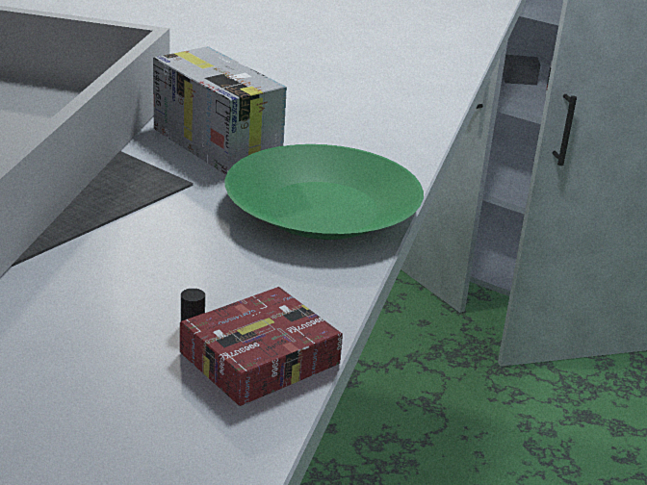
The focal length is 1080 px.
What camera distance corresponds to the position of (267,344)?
0.70m

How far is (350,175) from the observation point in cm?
96.6

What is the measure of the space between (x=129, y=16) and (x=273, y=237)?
57.9 cm

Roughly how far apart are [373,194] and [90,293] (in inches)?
10.95

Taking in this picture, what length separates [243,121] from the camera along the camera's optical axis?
37.49 inches

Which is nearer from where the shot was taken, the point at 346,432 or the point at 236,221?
the point at 236,221

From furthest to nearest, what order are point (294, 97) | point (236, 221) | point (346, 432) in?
point (346, 432) → point (294, 97) → point (236, 221)

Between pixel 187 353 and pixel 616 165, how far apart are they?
4.816ft

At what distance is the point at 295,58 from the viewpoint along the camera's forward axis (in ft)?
4.10

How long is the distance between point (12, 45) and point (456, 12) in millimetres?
614

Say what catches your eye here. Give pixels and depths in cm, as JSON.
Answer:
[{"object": "plate", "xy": [323, 190], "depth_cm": 94.9}, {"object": "box", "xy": [217, 106], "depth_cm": 95.0}, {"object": "cap", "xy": [192, 303], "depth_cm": 73.6}]

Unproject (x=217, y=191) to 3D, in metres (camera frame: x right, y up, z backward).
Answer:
(-0.093, 0.044, -0.941)

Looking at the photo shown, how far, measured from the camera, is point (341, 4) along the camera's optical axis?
144.5 centimetres

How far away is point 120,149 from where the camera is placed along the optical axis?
39.24 inches

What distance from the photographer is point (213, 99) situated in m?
0.95

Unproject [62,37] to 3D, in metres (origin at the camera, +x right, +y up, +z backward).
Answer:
(-0.267, 0.210, -1.093)

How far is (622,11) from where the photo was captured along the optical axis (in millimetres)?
1864
